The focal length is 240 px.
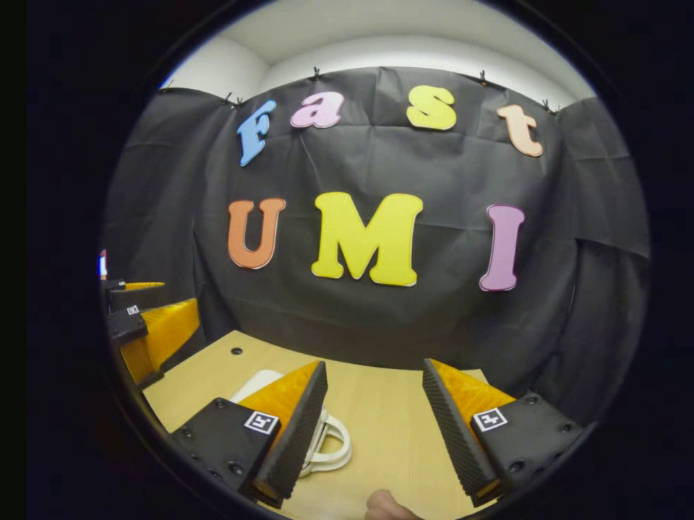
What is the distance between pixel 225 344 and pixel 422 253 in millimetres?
862

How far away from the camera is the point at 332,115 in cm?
76.6

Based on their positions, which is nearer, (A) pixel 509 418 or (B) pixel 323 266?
(A) pixel 509 418

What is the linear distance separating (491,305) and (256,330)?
905mm

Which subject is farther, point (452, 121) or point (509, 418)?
point (452, 121)

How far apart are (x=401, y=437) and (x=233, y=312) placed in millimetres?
864

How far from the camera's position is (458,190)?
648 mm

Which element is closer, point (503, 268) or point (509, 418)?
point (509, 418)

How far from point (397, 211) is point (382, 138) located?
1.033 ft

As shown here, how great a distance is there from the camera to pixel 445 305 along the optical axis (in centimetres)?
65.9

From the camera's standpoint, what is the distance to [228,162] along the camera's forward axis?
3.197ft

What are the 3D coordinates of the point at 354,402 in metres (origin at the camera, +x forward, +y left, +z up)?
(0.578, -0.013, -0.471)

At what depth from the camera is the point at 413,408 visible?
54.3 cm

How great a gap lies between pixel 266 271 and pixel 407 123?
79.9 cm

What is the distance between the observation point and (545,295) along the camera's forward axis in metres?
0.615

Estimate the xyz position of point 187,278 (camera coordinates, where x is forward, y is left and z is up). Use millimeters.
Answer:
(998, 810, -80)

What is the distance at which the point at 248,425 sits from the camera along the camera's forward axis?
62 mm

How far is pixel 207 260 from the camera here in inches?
38.44

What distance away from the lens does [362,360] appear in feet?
2.569

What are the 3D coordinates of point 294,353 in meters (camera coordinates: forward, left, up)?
(0.843, 0.212, -0.406)

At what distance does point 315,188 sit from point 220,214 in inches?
19.88
